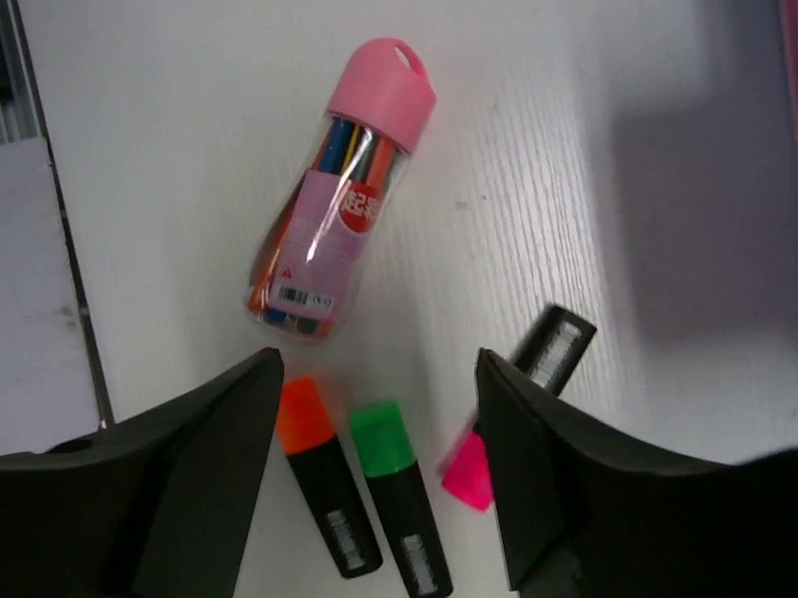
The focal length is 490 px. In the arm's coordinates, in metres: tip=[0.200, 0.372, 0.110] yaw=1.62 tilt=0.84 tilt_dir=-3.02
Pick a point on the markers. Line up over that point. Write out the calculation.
Markers: pixel (384, 439)
Spot straight below the gripper: (401, 330)
Offset right in the image ≈ -0.008 m
Offset up in the image ≈ -0.052 m
Image right, in the arm's axes = (cos(yaw), sin(yaw)) = (cos(1.62), sin(1.62)) = (-0.049, 0.999)
Image up, in the arm's axes = (-sin(yaw), cos(yaw)) = (-0.999, -0.049)
Move = offset right · image right + offset up · image up = -0.008 · (-0.049, 0.999) + (-0.052) · (-0.999, -0.049) = (0.052, -0.005) m
Target = tip + move = (0.200, 0.372) + (0.052, -0.005) = (0.252, 0.367) m
Length of the move = √(0.052² + (-0.005)²) = 0.052 m
Already lined up (within 0.02 m)? 0.052 ≥ 0.02, so no
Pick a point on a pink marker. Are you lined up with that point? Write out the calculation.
Pink marker: pixel (555, 343)
Spot straight below the gripper: (401, 330)
Offset right in the image ≈ 0.072 m
Offset up in the image ≈ -0.004 m
Image right, in the arm's axes = (cos(yaw), sin(yaw)) = (cos(1.62), sin(1.62)) = (-0.049, 0.999)
Image up, in the arm's axes = (-sin(yaw), cos(yaw)) = (-0.999, -0.049)
Move = offset right · image right + offset up · image up = 0.072 · (-0.049, 0.999) + (-0.004) · (-0.999, -0.049) = (0.000, 0.072) m
Target = tip + move = (0.200, 0.372) + (0.000, 0.072) = (0.200, 0.444) m
Length of the move = √(0.000² + 0.072²) = 0.072 m
Lined up (within 0.02 m)? 0.072 ≥ 0.02, so no
